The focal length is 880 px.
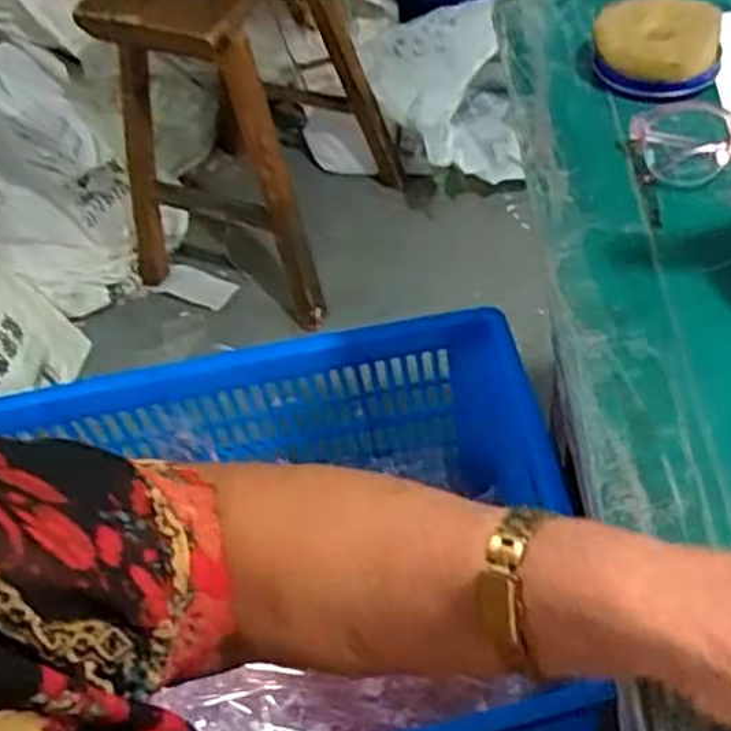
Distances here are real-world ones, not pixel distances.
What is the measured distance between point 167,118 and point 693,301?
1.373m

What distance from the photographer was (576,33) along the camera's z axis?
1.855 ft

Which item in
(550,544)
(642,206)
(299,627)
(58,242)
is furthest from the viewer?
(58,242)

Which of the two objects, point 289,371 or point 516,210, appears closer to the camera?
point 289,371

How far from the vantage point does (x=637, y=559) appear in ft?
0.793

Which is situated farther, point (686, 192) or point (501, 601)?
point (686, 192)

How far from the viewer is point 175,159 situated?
1.718 metres

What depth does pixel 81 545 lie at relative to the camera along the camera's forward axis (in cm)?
27.9

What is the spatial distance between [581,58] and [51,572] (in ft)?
1.447

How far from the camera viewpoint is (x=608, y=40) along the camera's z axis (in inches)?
20.11

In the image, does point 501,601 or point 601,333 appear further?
point 601,333

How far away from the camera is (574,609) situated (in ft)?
0.802

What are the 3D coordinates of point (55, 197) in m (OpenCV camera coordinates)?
(-0.458, -0.244, 1.453)

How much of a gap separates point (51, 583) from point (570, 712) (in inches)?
21.25

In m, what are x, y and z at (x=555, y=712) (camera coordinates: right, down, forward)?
(0.154, 0.283, 0.681)

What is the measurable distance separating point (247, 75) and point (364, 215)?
0.518 meters

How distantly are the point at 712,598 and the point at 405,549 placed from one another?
0.343 feet

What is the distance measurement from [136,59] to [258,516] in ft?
3.946

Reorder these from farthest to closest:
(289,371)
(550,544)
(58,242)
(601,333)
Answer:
(58,242)
(289,371)
(601,333)
(550,544)

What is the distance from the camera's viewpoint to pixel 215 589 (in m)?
0.330

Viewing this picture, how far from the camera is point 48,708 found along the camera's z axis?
257mm

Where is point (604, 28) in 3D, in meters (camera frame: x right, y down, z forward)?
(0.136, -0.188, 0.513)

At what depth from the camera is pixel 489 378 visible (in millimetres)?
1000
